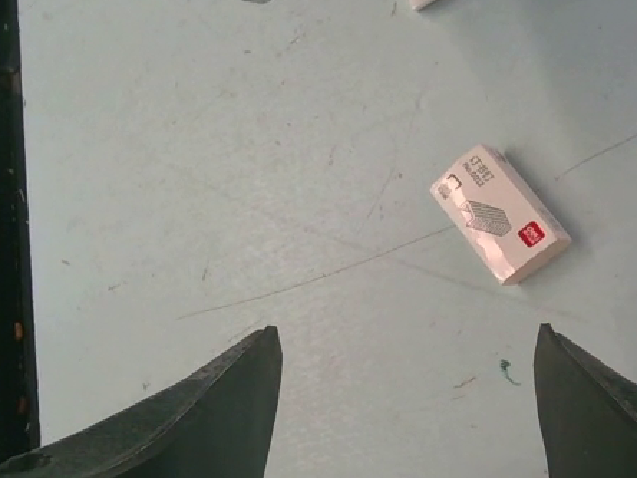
Left or right of the gripper: the small white box at (x=514, y=231)? right
what's the forward distance to the small white box at (x=514, y=231) from the fingertips along the tool axis
[centimeters] Round it. Say it as you would aloud. nine centimetres
